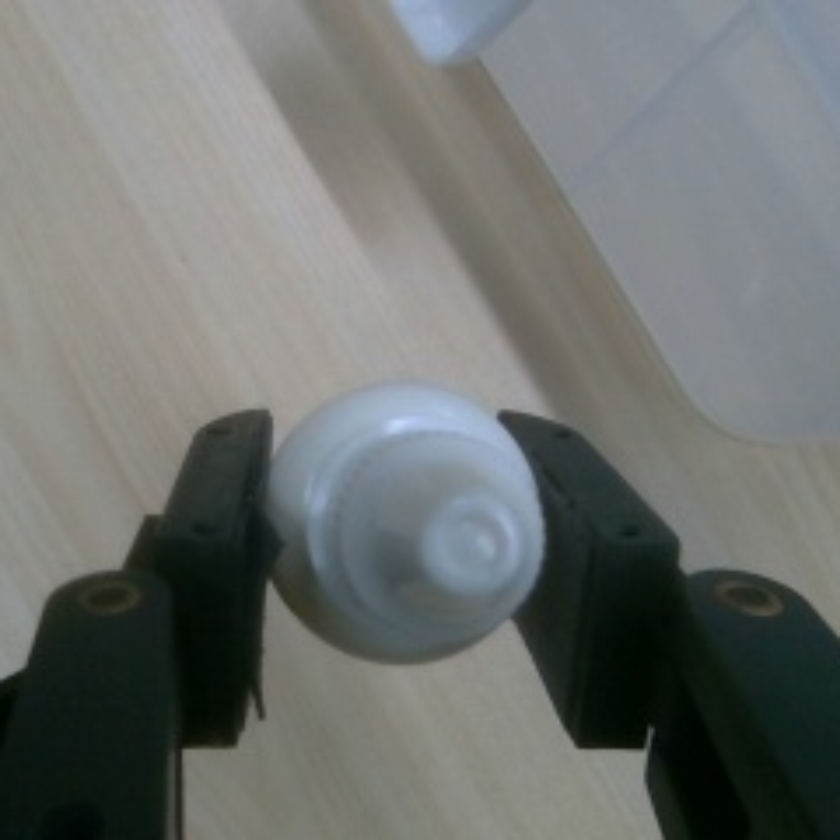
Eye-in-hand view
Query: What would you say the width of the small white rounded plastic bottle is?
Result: Close to 2.8cm.
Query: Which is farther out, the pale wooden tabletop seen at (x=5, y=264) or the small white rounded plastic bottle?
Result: The pale wooden tabletop is the more distant one.
